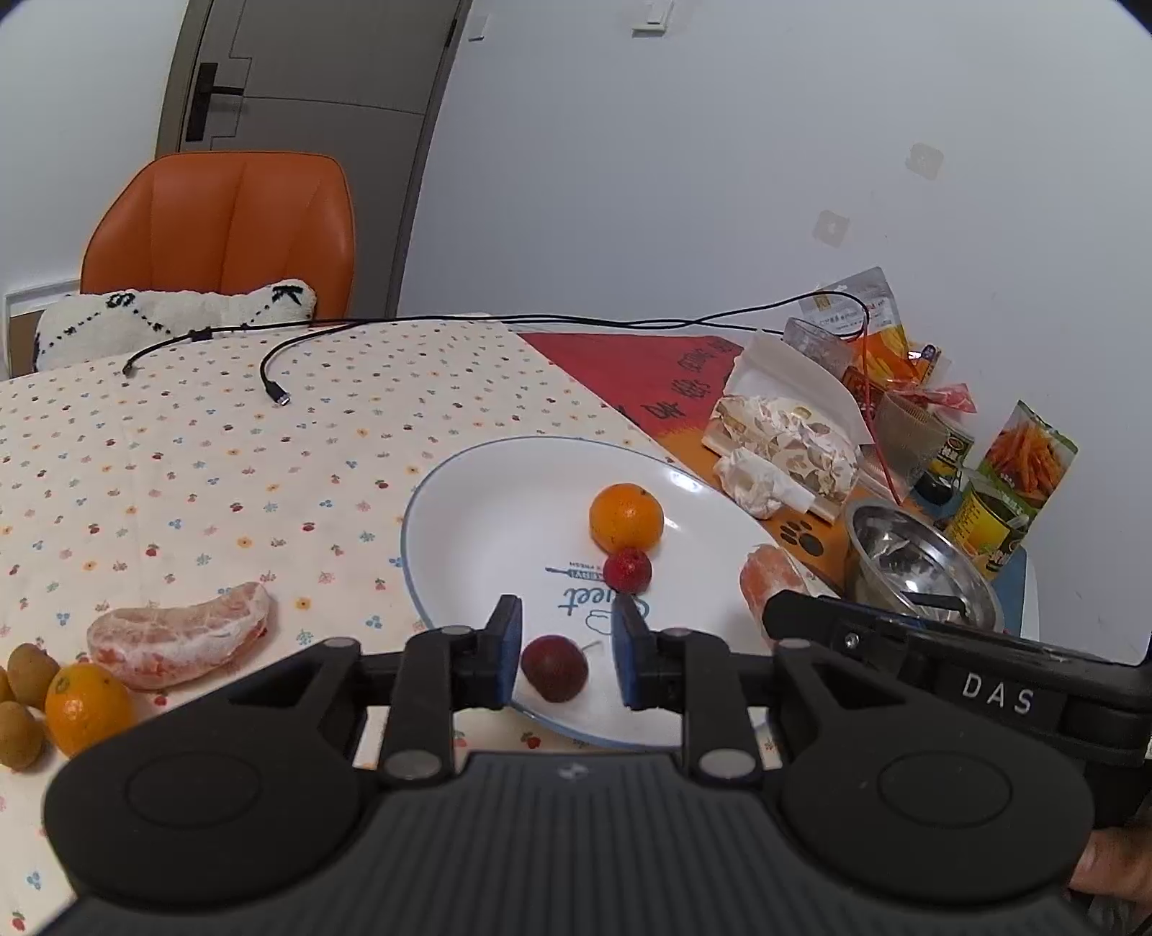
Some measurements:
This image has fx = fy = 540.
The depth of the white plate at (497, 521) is 28.1 centimetres.
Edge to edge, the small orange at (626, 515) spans 4.0 centimetres.
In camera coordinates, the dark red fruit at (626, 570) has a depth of 26.8 centimetres.
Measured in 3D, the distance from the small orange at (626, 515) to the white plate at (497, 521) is 6.8 centimetres.
